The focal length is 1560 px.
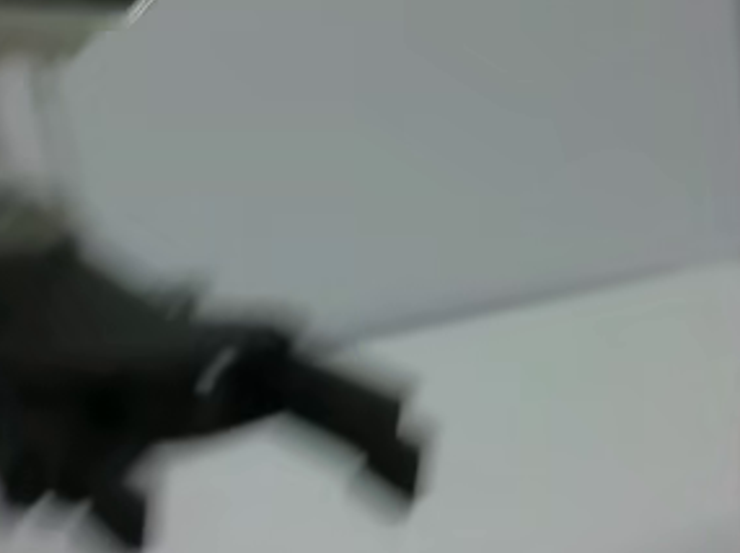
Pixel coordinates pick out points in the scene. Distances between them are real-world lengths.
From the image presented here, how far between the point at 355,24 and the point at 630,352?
229mm

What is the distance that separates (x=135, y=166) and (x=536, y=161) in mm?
228

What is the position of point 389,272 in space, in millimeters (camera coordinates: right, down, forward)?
(11, -2, 895)

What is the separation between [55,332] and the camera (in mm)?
456

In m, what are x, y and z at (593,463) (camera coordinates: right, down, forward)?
(0.101, 0.084, 0.715)

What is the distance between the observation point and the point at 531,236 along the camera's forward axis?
90.8 centimetres

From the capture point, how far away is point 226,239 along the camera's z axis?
86.5cm

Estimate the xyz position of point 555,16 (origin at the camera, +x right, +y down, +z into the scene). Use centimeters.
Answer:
(10.4, -14.5, 86.8)

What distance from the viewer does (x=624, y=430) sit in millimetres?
745

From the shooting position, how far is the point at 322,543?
679 mm

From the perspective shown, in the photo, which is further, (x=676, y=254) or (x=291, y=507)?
(x=676, y=254)

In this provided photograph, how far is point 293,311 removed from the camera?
0.889 m

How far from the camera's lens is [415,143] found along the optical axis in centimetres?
87.2

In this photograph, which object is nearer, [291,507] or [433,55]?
[291,507]

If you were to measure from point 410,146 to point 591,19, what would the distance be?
0.125 metres

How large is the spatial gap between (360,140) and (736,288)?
231 mm

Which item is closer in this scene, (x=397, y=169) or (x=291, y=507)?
(x=291, y=507)

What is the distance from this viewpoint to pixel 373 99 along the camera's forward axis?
2.815 feet

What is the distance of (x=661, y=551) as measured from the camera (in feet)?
2.087

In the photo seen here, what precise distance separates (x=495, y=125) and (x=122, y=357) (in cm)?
46.9

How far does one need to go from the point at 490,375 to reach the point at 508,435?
7.4 cm
